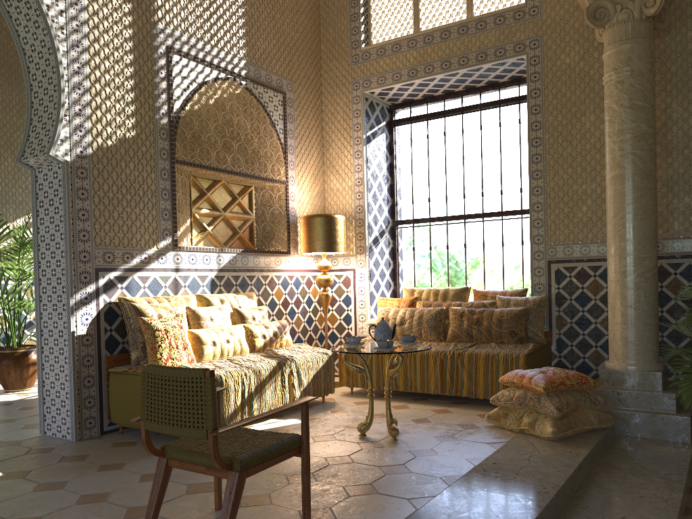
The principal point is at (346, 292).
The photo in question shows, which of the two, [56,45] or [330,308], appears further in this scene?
[330,308]

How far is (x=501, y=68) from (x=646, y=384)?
521 centimetres

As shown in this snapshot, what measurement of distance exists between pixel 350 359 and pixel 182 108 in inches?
168

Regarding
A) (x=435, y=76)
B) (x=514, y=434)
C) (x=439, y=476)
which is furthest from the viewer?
(x=435, y=76)

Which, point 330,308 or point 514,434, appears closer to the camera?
point 514,434

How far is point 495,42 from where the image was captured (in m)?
9.03

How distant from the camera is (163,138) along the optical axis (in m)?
7.74

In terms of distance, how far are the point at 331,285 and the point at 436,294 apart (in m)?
1.74

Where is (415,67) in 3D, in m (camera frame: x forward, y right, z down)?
(9.76, 1.13, -3.67)

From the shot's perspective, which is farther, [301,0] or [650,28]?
[301,0]

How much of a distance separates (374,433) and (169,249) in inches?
140

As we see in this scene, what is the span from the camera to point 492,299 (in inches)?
352

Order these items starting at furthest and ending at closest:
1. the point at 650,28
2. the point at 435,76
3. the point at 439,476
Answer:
the point at 435,76 → the point at 650,28 → the point at 439,476

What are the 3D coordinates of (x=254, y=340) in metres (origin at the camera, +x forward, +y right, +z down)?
(8.03, -1.23, 0.64)

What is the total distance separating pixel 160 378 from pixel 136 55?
17.3ft

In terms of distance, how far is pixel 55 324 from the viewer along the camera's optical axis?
6797 mm

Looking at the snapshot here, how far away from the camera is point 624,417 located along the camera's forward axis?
702 cm

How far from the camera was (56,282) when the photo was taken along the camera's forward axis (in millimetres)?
6761

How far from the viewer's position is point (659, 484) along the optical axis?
5.37 meters

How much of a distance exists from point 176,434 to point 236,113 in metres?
6.34

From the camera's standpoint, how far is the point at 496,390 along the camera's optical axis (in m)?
7.80

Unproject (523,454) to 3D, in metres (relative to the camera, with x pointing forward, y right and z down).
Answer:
(5.76, 1.71, 1.56)

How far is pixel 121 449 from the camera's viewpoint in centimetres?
629
